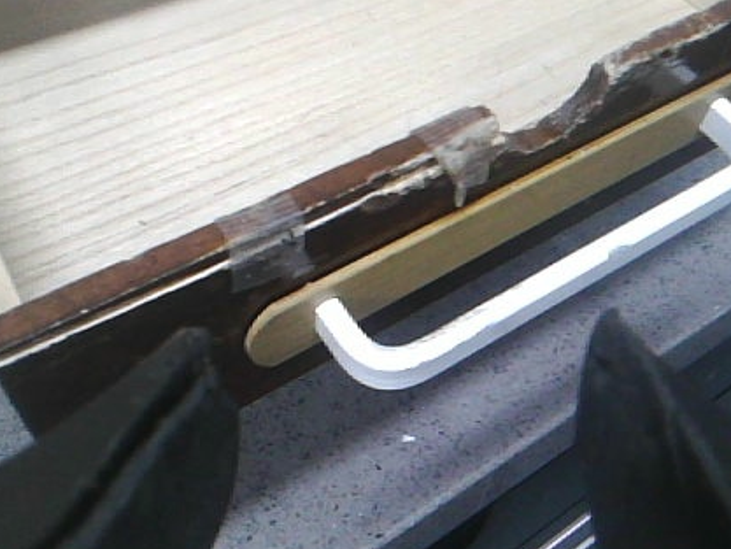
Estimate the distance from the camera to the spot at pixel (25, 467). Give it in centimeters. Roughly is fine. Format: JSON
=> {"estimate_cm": 8}
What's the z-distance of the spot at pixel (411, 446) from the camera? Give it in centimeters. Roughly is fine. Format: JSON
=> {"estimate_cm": 37}
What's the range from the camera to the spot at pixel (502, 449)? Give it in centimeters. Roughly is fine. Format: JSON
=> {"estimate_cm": 37}
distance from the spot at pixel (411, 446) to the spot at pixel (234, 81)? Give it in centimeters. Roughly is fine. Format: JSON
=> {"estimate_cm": 17}
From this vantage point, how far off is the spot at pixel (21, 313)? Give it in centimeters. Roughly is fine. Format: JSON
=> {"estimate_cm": 19}
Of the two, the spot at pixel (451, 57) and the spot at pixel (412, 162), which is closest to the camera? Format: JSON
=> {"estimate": "spot at pixel (412, 162)"}
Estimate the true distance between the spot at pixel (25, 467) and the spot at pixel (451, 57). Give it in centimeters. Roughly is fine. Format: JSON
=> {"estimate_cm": 29}
